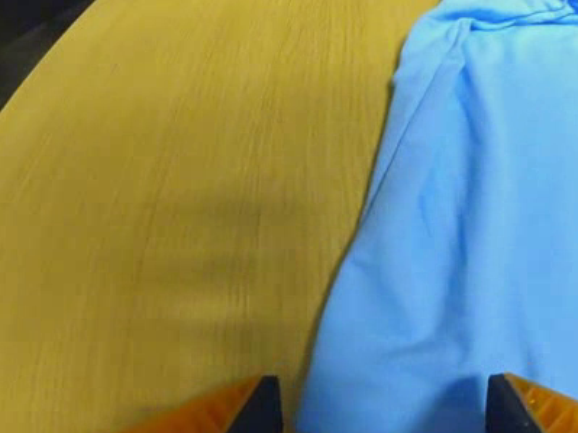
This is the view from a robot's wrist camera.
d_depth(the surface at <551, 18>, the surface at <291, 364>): 8.9 cm.
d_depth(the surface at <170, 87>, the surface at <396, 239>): 11.8 cm.
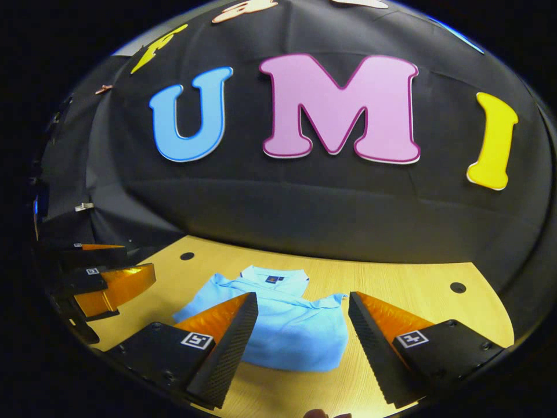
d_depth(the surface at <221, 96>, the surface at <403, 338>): 31.2 cm.
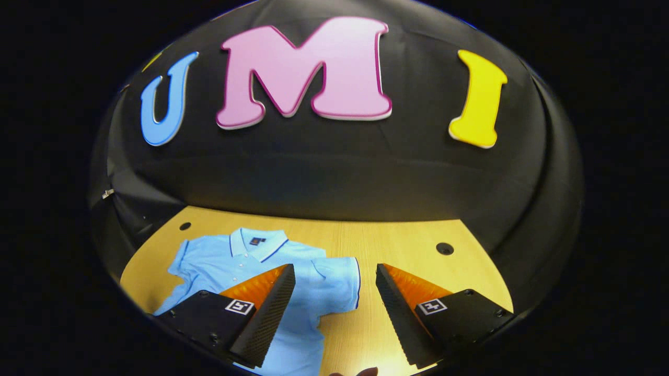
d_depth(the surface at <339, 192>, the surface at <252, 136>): 9.6 cm.
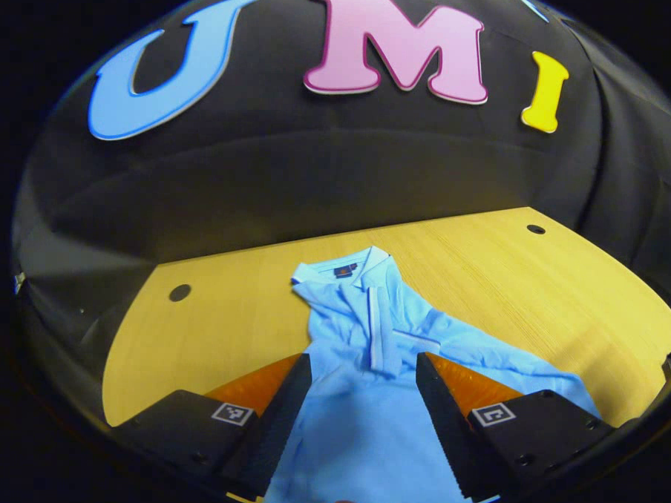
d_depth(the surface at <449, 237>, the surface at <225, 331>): 15.0 cm.
